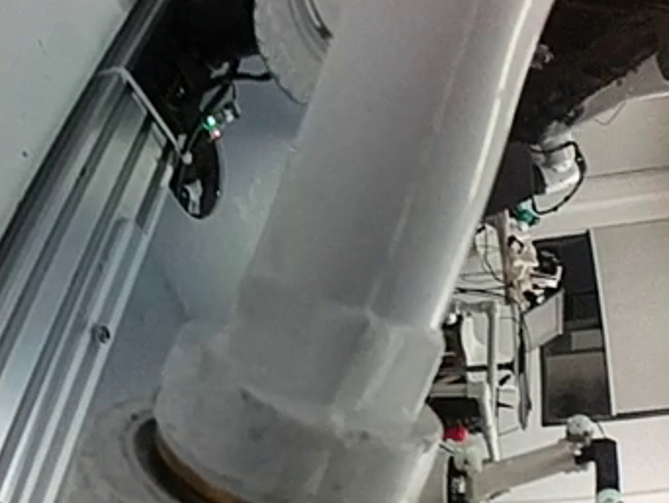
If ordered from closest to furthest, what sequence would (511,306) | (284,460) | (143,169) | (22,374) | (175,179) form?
(284,460) < (22,374) < (143,169) < (175,179) < (511,306)

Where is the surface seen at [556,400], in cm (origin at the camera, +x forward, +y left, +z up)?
(537.1, -190.2, -124.0)

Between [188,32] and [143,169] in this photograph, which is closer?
[143,169]

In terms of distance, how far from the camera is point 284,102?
0.73 m

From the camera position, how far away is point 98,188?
40.3cm

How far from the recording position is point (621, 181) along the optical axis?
6.10m

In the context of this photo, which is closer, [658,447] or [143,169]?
[143,169]

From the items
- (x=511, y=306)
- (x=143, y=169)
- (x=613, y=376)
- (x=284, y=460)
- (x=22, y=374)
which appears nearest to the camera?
(x=284, y=460)

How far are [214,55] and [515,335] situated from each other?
2.27 meters

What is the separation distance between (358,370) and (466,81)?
0.078 ft

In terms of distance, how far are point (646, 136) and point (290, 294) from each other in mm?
6492

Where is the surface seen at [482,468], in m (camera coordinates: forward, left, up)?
(1.041, -0.250, -0.350)

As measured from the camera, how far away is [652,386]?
16.590ft

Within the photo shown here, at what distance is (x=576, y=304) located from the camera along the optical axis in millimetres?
5917

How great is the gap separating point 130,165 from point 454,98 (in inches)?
16.38

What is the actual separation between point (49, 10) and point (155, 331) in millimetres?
229

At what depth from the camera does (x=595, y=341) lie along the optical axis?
5.58 m

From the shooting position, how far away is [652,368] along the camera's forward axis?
516.4 cm

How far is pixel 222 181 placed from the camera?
1.809 feet

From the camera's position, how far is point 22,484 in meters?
0.31

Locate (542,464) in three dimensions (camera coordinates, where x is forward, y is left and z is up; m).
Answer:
(1.027, -0.350, -0.344)

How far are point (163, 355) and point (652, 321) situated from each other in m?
5.83

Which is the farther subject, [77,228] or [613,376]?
[613,376]
